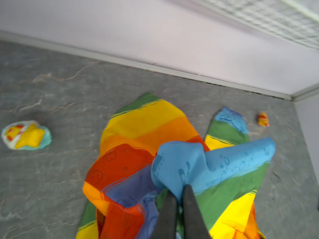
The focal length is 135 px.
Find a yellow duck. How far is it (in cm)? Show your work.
Pixel: (25, 135)
Edges: (25, 120), (27, 150)
Span in pixels = √((27 - 25)² + (150 - 120)²) = 30 px
True span ≈ 4.9 cm
Depth = focal length × true span / span in pixels = 135 × 4.9 / 30 = 22.1 cm
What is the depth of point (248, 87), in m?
0.541
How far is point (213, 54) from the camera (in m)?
0.409
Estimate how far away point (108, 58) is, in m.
0.364
